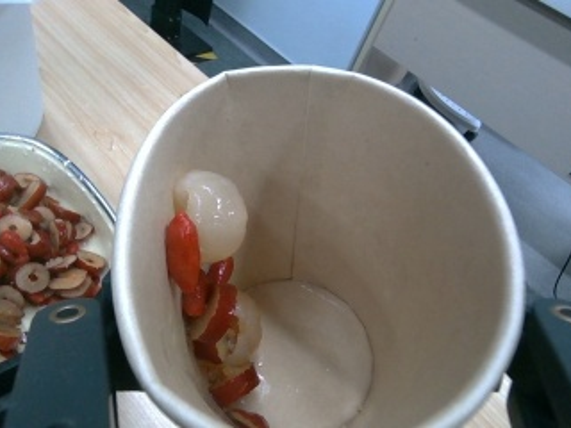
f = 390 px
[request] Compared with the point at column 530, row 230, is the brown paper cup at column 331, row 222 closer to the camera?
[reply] yes
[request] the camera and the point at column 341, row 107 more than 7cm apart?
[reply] yes
